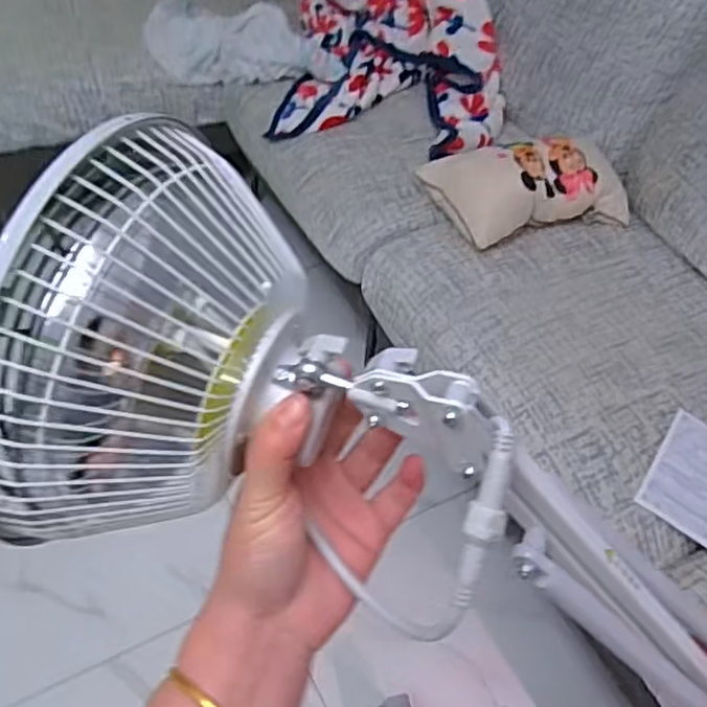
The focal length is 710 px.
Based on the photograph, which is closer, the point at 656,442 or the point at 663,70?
the point at 656,442

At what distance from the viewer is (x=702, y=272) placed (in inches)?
53.61

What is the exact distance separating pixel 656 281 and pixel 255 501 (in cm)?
124.9

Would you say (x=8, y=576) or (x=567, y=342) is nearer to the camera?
(x=567, y=342)

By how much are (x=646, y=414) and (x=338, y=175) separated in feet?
2.54

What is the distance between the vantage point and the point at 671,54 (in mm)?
1383

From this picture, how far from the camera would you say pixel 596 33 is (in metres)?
1.46

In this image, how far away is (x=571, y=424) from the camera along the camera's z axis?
1141 millimetres

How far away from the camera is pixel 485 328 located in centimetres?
125.9

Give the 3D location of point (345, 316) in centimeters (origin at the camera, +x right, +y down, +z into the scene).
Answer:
(-1.9, -8.9, 171.1)

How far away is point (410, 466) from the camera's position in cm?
32.4

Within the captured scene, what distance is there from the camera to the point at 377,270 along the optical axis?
1.40 meters

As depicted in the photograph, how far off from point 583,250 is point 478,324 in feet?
1.02

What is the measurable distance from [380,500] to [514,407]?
0.87 metres

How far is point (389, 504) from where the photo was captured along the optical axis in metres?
0.34

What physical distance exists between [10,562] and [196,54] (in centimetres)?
121.5

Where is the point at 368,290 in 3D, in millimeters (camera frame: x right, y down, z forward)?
(30, -126, 1421)

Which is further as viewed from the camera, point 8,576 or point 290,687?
point 8,576

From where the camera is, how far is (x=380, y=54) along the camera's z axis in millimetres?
1734

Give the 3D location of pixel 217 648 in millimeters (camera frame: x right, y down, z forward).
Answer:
(-57, 122, 295)

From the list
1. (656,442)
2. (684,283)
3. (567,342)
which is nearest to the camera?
(656,442)

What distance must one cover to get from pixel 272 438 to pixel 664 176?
52.83 inches

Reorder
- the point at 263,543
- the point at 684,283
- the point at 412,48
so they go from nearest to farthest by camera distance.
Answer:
1. the point at 263,543
2. the point at 684,283
3. the point at 412,48
